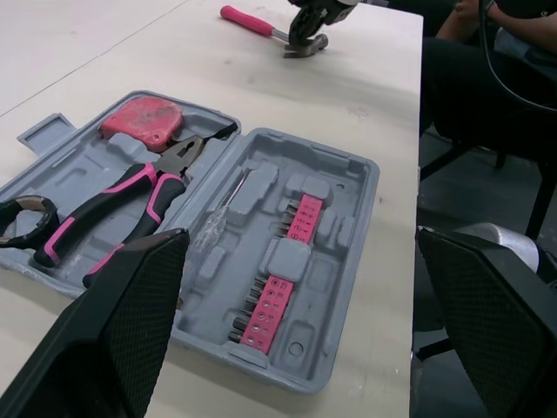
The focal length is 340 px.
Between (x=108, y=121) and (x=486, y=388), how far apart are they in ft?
1.035

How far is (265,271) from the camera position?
0.218 metres

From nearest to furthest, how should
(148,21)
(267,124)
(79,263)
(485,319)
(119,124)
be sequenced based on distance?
(485,319) < (79,263) < (119,124) < (267,124) < (148,21)

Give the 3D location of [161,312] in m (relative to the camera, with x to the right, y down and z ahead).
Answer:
(-0.028, 0.024, 0.082)

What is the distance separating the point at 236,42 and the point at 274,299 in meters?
0.378

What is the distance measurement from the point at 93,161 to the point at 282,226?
0.159 metres

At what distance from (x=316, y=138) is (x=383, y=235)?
0.121 meters

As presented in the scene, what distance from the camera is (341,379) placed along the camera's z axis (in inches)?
7.48

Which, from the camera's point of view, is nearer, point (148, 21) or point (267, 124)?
point (267, 124)

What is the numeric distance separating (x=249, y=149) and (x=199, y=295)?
13.7 centimetres

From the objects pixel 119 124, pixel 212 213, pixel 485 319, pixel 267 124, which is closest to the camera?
pixel 485 319

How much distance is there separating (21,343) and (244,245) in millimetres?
136

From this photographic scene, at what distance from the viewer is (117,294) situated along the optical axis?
0.063 metres

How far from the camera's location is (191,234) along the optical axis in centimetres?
22.8

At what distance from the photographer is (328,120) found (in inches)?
13.91

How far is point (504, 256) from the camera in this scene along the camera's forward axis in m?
0.072

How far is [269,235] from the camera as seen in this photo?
241 mm

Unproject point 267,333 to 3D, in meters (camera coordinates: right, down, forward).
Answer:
(-0.006, 0.067, 0.190)

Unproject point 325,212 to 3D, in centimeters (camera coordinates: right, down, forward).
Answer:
(3.5, 0.0, 25.5)

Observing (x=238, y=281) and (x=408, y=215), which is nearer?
(x=238, y=281)

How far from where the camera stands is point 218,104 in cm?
35.6

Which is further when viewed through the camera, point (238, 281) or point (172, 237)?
point (238, 281)

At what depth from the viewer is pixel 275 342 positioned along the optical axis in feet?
0.629
